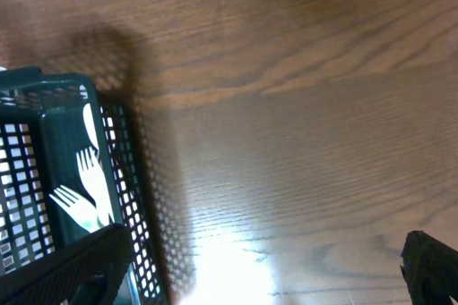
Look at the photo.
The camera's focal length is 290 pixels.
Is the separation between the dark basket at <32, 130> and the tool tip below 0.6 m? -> yes
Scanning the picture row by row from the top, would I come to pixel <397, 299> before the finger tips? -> no
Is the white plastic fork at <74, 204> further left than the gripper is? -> yes
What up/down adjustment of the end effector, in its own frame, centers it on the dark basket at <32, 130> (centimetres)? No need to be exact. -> down by 4 cm
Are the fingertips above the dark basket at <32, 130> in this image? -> no
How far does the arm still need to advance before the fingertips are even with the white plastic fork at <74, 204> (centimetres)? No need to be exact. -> around 18 cm
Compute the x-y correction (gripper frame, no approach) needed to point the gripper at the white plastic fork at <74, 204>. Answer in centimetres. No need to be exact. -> left by 21 cm and down by 12 cm
